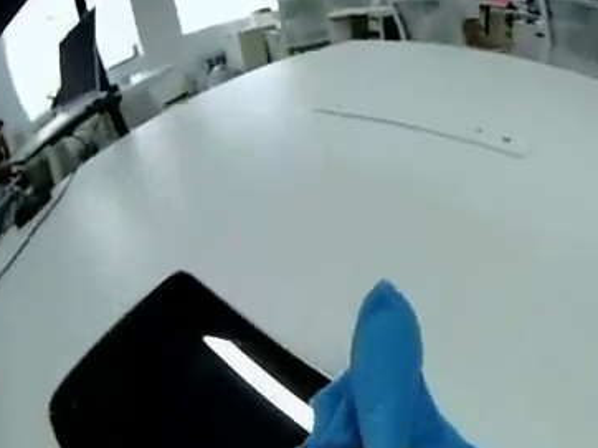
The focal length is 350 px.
Along the camera's viewing axis, the surface at 512,42 is 77.2 inches out.
Looking through the camera, the surface at 197,225 is about 12.3 inches away.
Between the surface at 397,136 and the surface at 422,171, the object deeper in the scene is the surface at 397,136.
Of the surface at 436,93 and the surface at 542,228, the shallower in depth is the surface at 542,228.
The distance between the lens and the surface at 441,228 is 9.3 inches.
The estimated distance from the surface at 441,228 to the surface at 436,93 is 13.5 inches.
distance from the surface at 397,136 to the surface at 197,225 is roughly 9.1 inches
